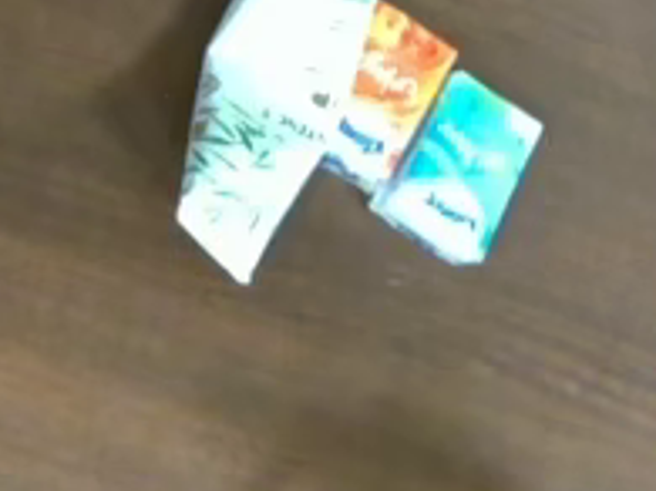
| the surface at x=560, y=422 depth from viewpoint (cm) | 55.0 |
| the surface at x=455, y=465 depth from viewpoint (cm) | 52.7 |
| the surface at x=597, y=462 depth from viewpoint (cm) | 55.5 |
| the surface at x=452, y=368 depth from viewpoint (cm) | 53.2 |
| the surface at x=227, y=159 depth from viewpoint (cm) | 45.2 |
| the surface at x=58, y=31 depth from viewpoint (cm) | 47.6 |
